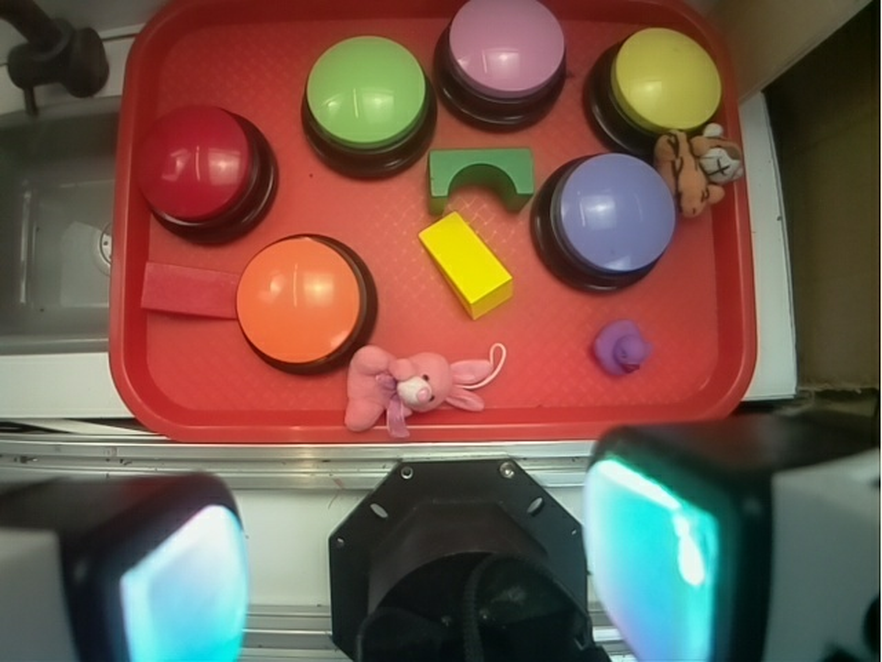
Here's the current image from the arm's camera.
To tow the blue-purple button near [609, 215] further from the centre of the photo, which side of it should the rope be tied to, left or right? right
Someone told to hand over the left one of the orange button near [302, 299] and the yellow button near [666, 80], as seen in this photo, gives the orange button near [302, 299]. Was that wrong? no
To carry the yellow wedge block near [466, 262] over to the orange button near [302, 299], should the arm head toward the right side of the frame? no
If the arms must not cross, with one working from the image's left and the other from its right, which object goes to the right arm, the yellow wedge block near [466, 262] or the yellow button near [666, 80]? the yellow button
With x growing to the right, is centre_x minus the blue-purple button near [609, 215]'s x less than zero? yes
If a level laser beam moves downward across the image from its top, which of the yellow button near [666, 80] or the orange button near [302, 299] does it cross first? the yellow button
